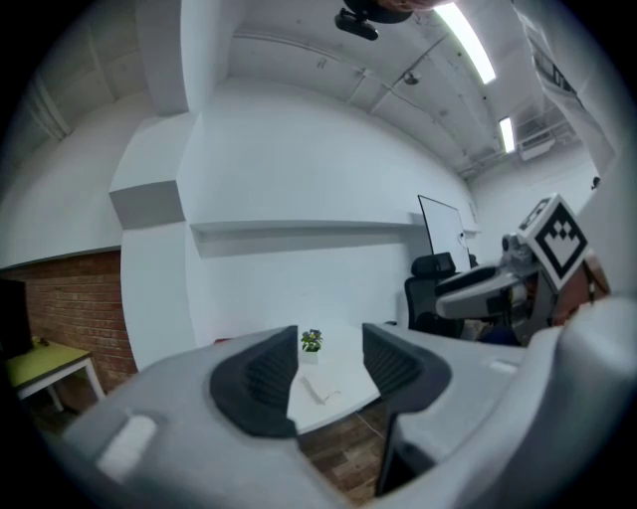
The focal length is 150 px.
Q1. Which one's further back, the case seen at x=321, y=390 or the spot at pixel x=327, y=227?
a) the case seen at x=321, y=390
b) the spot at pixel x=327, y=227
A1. b) the spot at pixel x=327, y=227

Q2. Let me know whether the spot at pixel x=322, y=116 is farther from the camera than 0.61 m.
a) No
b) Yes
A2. b) Yes

